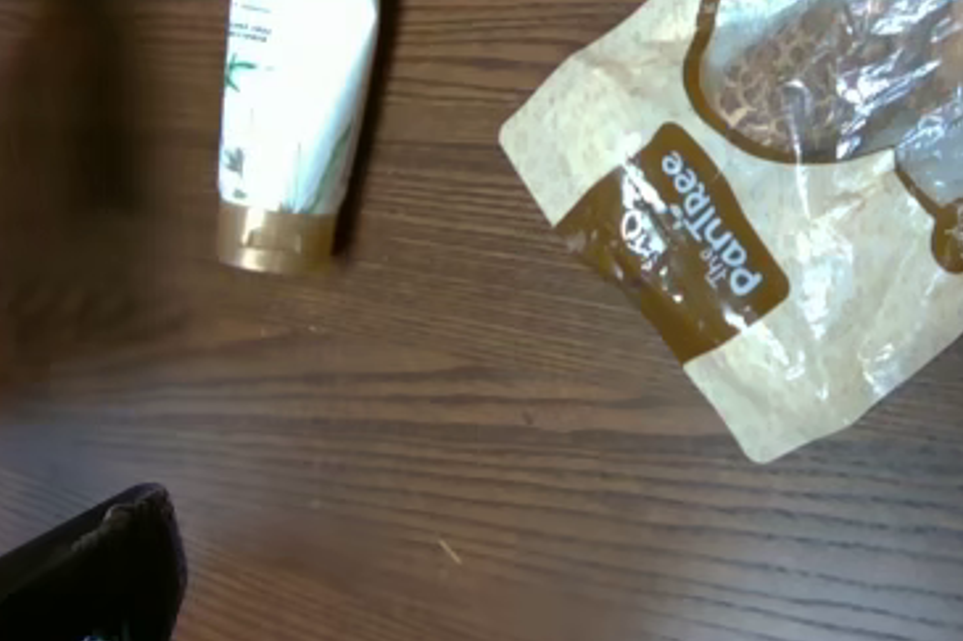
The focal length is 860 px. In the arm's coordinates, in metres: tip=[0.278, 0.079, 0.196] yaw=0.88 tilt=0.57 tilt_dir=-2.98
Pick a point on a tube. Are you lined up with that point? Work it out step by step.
Tube: at (302, 3)
Spot straight below the gripper: (858, 301)
Offset right in the picture ≈ -0.214 m
Offset up in the picture ≈ 0.105 m
Picture right, in the arm's axes = (cos(yaw), sin(yaw)) = (cos(0.88), sin(0.88)) = (0.637, 0.771)
Picture up, in the arm's axes = (-sin(yaw), cos(yaw)) = (-0.771, 0.637)
Move = offset right × picture right + offset up × picture up = -0.214 × (0.637, 0.771) + 0.105 × (-0.771, 0.637) = (-0.217, -0.098) m
New position = tip + move = (0.278, 0.079) + (-0.217, -0.098) = (0.061, -0.019) m
Distance to move = √((-0.217)² + (-0.098)²) = 0.238 m
Lined up (within 0.02 m)? 0.238 ≥ 0.02, so no
